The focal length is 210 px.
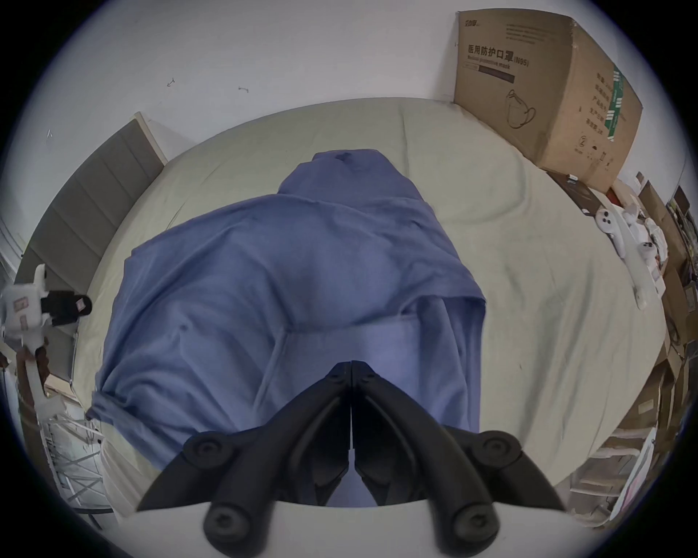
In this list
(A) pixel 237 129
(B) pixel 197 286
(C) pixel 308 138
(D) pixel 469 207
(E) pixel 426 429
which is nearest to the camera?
(E) pixel 426 429

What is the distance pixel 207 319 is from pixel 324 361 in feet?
0.464

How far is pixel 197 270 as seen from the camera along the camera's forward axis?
9.04 inches

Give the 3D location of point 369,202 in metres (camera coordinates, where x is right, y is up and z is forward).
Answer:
(0.025, 0.093, 0.238)

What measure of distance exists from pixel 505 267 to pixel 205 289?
36.9 centimetres

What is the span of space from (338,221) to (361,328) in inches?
4.77

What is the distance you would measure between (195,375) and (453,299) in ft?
0.891

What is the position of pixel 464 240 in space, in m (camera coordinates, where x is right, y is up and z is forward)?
(0.146, 0.049, 0.231)

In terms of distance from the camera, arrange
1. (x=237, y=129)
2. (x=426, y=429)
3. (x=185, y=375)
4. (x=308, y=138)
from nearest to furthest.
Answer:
1. (x=426, y=429)
2. (x=185, y=375)
3. (x=308, y=138)
4. (x=237, y=129)

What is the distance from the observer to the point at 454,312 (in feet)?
0.585

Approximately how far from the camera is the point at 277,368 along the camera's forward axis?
166 millimetres

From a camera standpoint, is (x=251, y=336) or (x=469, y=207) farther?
(x=469, y=207)

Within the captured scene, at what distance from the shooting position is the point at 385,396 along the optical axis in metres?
0.072

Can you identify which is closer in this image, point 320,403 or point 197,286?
point 320,403

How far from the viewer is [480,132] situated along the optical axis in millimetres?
421

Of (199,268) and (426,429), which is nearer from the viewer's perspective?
(426,429)

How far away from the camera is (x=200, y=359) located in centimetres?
16.7

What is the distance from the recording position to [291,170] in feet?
1.153

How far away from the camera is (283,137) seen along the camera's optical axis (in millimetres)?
460

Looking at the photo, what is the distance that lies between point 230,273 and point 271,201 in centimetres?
11.0

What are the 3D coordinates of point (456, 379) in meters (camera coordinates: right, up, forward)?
(0.090, -0.083, 0.145)

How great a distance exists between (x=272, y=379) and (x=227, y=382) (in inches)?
1.96

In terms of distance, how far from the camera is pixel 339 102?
623 mm
